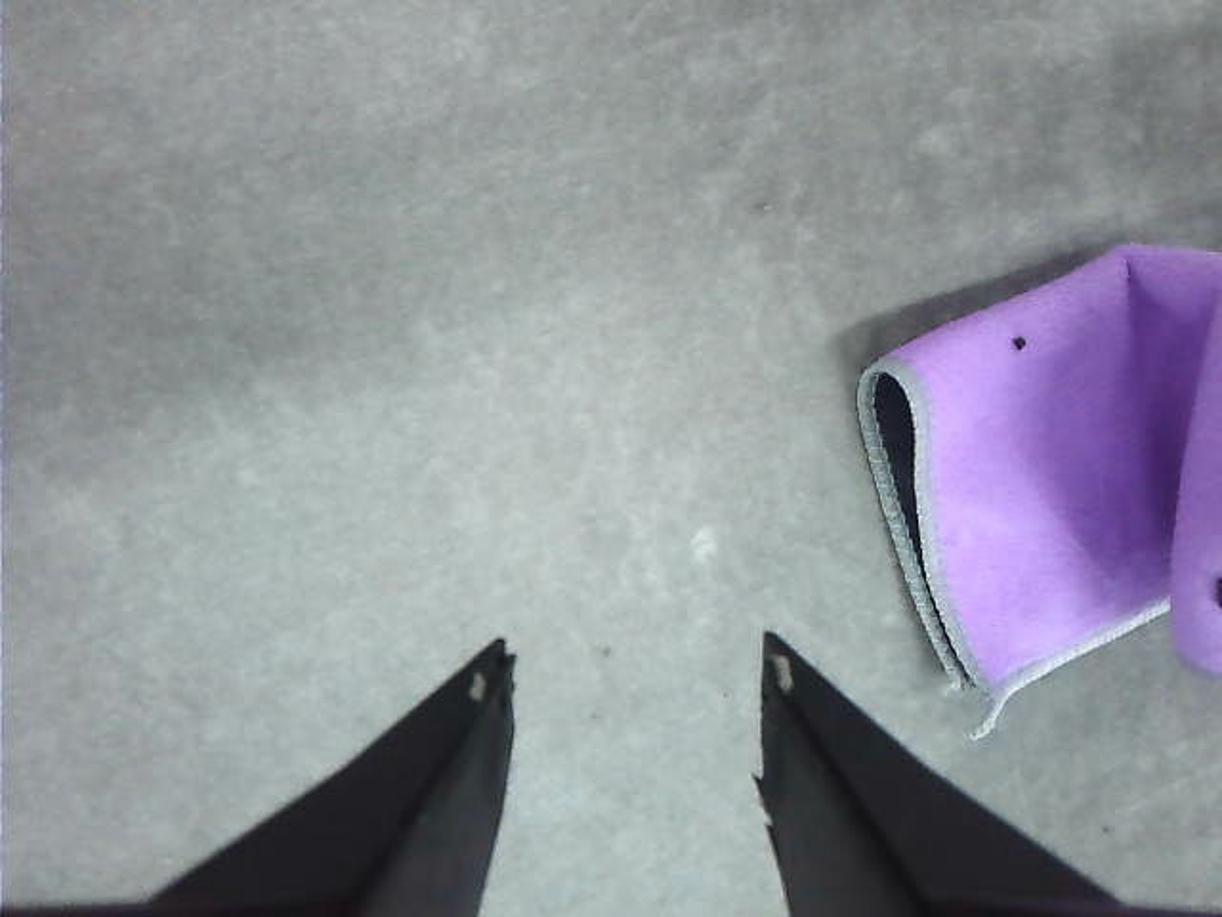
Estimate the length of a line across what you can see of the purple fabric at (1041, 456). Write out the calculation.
Real size: about 12.7 cm
Endpoints: (1041, 287), (1041, 673)
Size in the image = 673 - 287 = 386 px
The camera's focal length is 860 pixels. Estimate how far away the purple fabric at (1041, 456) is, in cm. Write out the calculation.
Depth = focal length * real size / size in the image = 860 * 12.7 / 386 = 28.3 cm
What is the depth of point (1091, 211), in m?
0.292
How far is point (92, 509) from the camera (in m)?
0.224
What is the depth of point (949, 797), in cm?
8.5
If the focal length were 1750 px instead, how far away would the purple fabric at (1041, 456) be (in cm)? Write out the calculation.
Depth = focal length * real size / size in the image = 1750 * 12.7 / 386 = 57.6 cm
